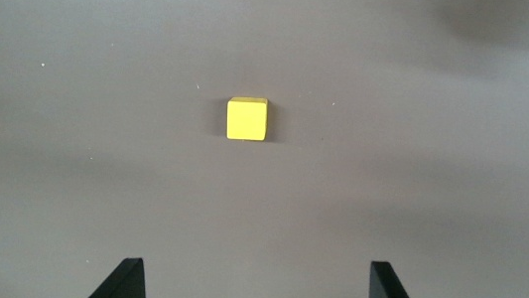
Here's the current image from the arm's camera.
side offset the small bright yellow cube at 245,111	3.9 centimeters to the left
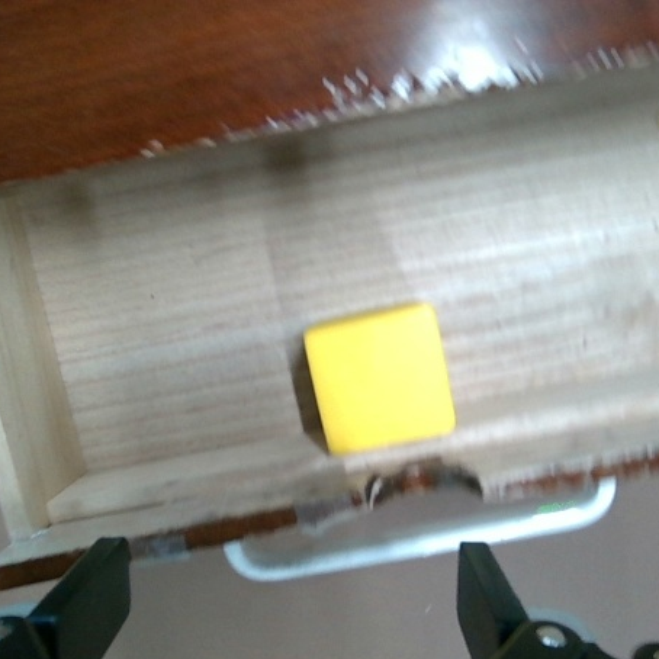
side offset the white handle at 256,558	2.3 centimeters to the left
